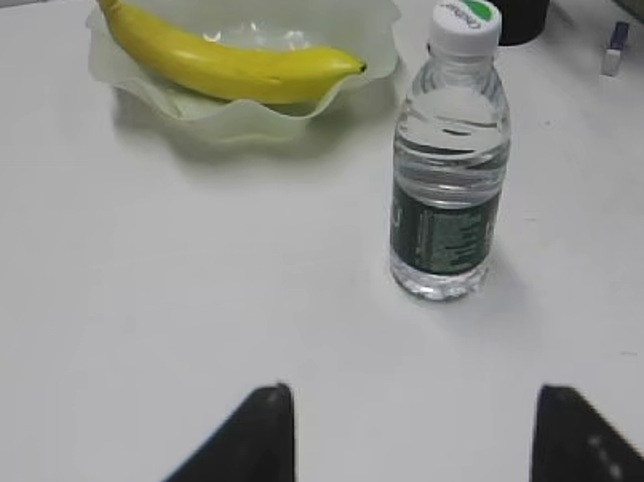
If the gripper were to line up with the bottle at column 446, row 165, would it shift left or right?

right

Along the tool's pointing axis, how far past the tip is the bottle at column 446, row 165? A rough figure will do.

26 centimeters

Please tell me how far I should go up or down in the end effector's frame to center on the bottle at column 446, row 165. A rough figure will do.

3 centimeters down

